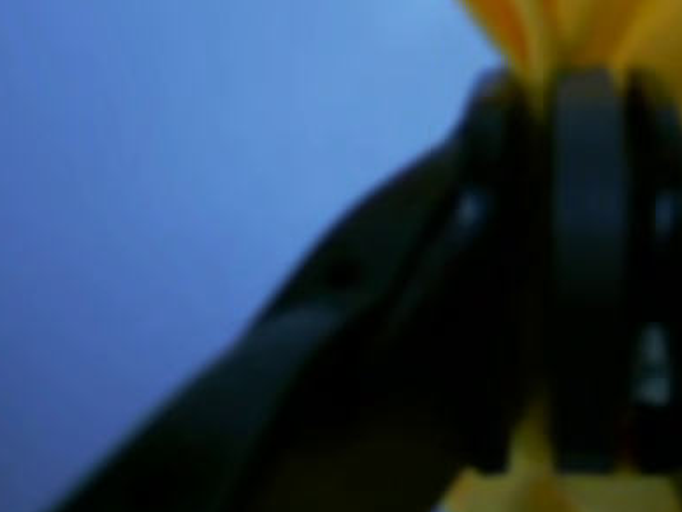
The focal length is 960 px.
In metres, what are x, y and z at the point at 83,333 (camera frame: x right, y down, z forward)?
(-0.087, 0.026, 0.373)

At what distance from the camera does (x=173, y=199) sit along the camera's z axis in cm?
31.5

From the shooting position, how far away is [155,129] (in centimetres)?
31.3

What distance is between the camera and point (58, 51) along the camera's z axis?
34.6 cm

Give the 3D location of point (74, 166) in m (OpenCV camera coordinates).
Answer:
(-0.087, -0.032, 0.353)

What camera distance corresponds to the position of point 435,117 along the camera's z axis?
0.740ft

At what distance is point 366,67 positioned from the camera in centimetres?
23.9

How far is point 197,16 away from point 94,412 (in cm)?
16.2

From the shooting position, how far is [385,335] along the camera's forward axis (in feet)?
0.273

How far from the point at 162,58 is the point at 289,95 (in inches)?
2.31

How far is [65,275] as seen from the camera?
14.72 inches

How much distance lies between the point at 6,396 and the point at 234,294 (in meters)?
0.166

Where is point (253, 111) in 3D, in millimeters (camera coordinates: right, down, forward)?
(-23, -41, 276)

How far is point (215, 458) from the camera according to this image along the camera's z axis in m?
0.070

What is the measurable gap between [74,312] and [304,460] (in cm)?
31.4

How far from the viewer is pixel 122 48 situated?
1.047ft
